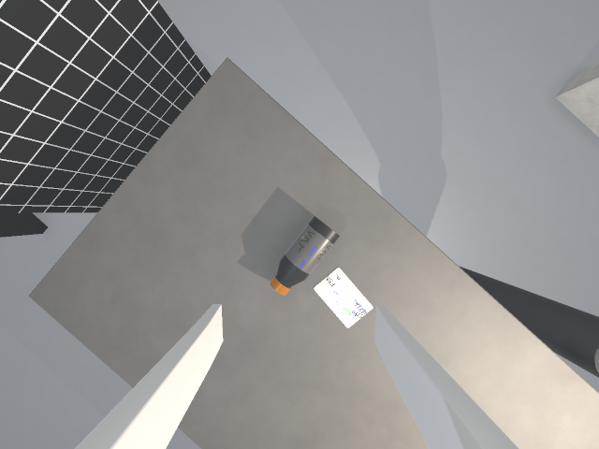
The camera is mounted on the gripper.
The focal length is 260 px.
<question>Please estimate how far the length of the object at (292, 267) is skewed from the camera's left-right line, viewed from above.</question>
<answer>52 degrees.</answer>
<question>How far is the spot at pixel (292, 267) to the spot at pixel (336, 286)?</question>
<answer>9.1 cm.</answer>
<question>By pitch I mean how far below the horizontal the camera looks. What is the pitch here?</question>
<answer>86 degrees.</answer>
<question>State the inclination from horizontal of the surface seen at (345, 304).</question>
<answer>0 degrees.</answer>
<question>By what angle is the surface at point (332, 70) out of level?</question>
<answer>0 degrees.</answer>
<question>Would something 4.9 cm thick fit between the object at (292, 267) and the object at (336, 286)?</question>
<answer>No.</answer>
